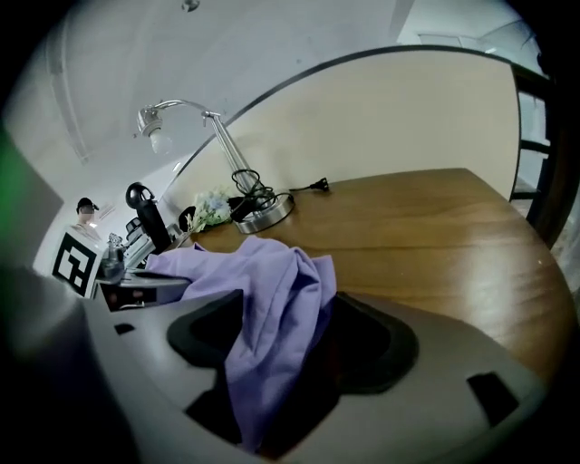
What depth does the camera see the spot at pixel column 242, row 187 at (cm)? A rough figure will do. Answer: 27 centimeters
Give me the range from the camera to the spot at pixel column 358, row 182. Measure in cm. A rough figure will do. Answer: 27 centimeters
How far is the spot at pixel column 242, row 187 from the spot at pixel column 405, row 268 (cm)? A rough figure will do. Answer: 29 centimeters
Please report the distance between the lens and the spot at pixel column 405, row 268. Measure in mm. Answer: 100 millimeters
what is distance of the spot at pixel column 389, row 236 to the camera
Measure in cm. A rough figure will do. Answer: 14 centimeters
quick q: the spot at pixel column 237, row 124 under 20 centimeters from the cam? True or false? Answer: False
